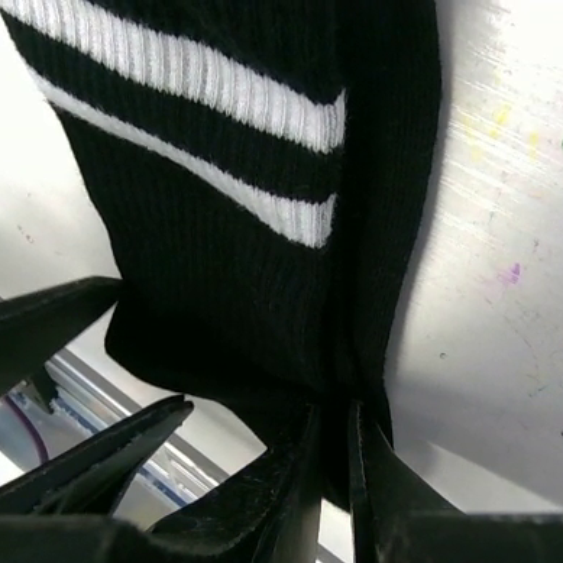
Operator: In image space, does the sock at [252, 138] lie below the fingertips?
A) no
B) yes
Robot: A)
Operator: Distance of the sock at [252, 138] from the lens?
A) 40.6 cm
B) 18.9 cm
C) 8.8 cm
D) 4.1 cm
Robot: C)
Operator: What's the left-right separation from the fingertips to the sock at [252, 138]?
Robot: Left by 1.1 cm.
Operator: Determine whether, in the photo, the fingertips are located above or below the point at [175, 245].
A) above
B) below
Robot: B)
